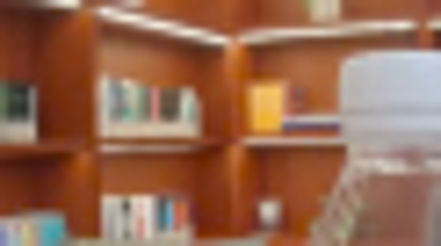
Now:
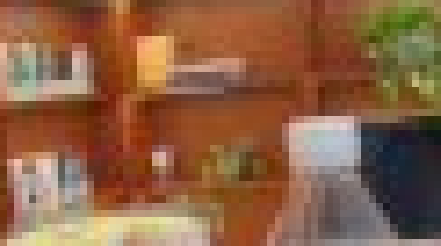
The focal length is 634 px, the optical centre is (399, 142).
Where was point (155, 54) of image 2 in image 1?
[268, 101]
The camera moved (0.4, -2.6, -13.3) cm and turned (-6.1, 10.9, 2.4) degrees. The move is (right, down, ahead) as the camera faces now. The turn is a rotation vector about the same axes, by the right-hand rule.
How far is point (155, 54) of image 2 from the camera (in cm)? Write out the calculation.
In image 1: (268, 101)
Lens distortion: too large to triangulate
Depth by eye ~ 247.6 cm
